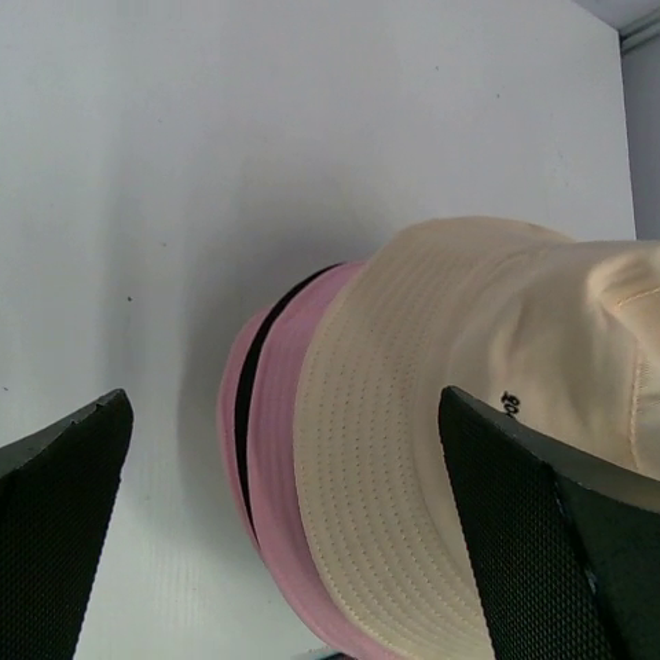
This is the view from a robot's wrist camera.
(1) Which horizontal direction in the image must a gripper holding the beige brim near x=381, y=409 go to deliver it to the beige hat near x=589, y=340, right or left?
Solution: Right.
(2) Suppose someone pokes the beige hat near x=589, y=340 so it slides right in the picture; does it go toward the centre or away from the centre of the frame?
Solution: Away from the centre.
